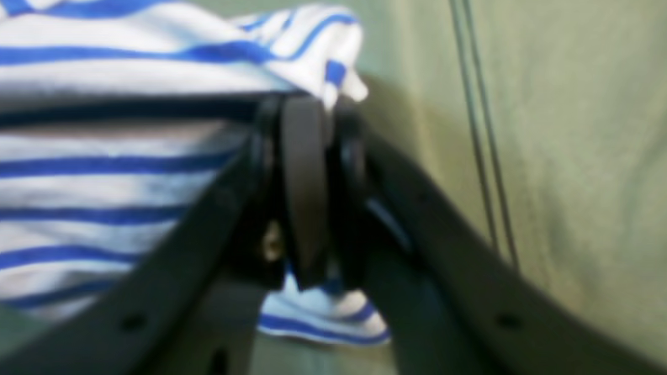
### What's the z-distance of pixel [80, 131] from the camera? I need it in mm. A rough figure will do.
Approximately 141 millimetres.

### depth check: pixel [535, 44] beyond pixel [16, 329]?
yes

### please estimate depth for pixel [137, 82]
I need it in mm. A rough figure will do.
Depth: 131 millimetres.

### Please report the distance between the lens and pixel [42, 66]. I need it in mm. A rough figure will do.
Looks like 134 millimetres.

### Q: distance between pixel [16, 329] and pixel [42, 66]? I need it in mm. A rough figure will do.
89 millimetres or so.

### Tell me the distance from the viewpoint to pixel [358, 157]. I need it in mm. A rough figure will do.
The camera is 96 millimetres from pixel [358, 157].

